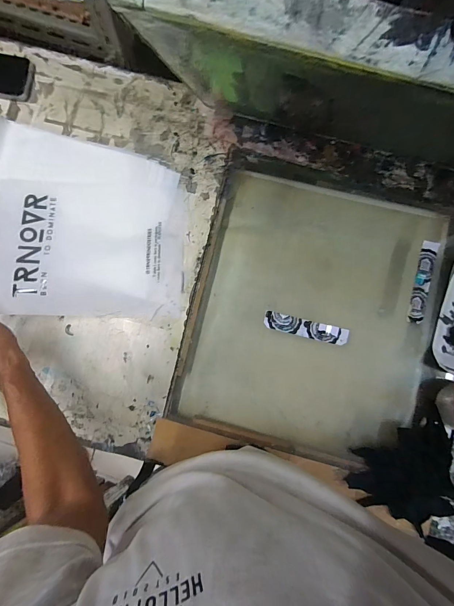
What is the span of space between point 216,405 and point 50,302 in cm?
36.2

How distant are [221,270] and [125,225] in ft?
0.65

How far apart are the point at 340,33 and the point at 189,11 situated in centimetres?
9.5

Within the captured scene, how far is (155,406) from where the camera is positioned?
1.727 feet

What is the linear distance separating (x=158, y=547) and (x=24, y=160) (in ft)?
2.09

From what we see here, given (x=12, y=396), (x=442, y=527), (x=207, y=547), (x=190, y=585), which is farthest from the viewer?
(x=442, y=527)

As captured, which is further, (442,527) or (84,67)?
(84,67)

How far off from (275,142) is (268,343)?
0.39m

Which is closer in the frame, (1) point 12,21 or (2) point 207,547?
(2) point 207,547

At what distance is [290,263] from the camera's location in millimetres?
581

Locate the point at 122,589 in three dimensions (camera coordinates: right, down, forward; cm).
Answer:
(-7.3, 20.0, 18.8)

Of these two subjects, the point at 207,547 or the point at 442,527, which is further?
the point at 442,527

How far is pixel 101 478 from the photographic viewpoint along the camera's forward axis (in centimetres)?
118.1

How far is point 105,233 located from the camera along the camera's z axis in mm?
540

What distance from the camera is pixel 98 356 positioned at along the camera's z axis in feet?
1.75

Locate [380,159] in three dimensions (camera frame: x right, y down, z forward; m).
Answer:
(0.288, -0.266, 0.569)

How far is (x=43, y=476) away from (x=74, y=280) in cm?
31.9

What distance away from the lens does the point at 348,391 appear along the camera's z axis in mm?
555

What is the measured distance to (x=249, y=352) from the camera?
57.8 centimetres

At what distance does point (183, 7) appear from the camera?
7.58 inches

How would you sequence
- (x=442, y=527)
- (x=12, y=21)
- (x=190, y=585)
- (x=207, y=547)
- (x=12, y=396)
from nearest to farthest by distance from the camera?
(x=190, y=585) → (x=207, y=547) → (x=12, y=396) → (x=442, y=527) → (x=12, y=21)

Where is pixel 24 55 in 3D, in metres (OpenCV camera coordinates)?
(-0.387, -0.465, 0.575)

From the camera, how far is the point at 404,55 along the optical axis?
0.628 feet
